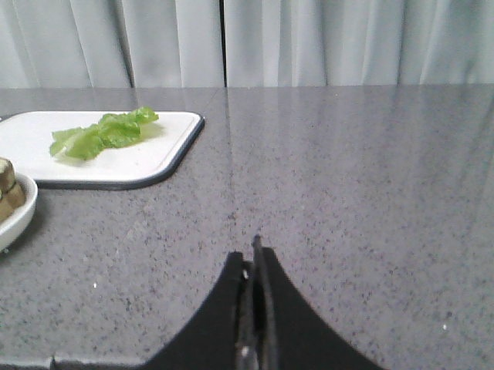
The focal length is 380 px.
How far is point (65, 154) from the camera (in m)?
0.42
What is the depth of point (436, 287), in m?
0.25
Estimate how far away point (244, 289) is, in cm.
9.0
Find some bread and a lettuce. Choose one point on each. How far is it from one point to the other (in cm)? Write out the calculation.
Bread: at (12, 196), depth ~ 33.9 cm
Lettuce: at (117, 130), depth ~ 48.2 cm
Difference in the image plane ~ 8.8 cm
Depth difference = 48.2 - 33.9 = 14.3 cm
Distance = sqrt(difference in the image plane**2 + depth difference**2) = sqrt(8.8**2 + 14.3**2) = 16.8 cm
